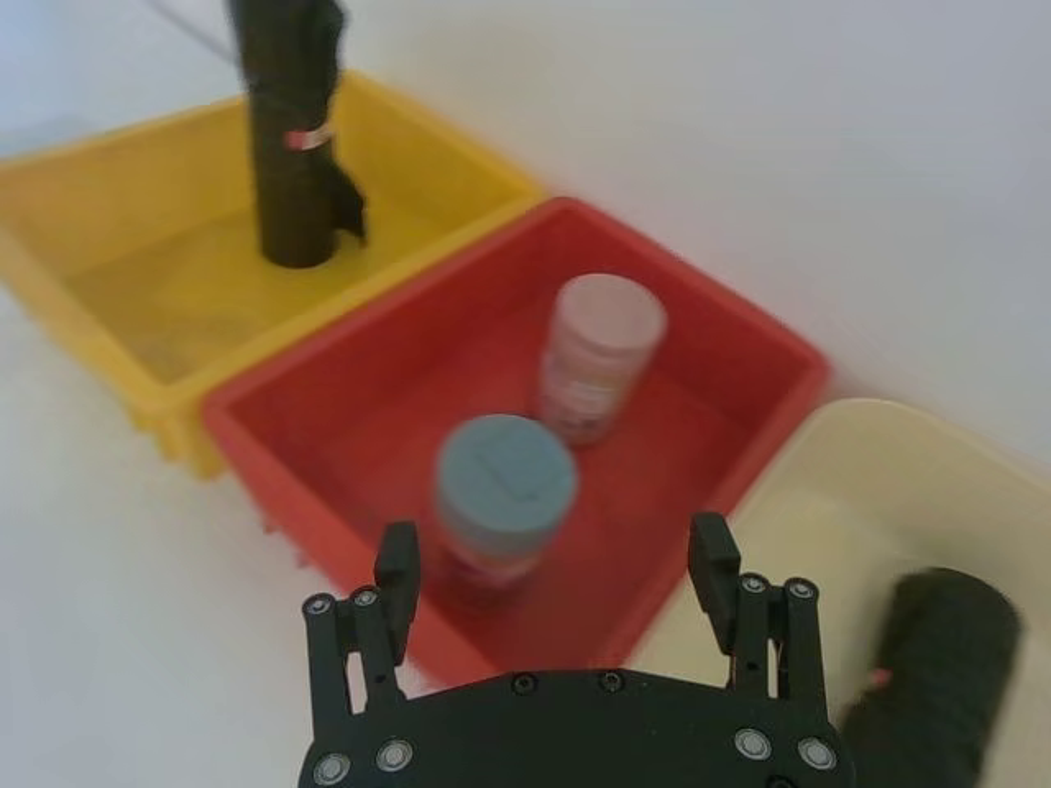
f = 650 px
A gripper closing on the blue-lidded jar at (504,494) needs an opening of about 5.0 cm.
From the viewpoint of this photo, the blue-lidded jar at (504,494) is 22.2 cm away.
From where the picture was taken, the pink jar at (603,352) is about 28.5 cm away.
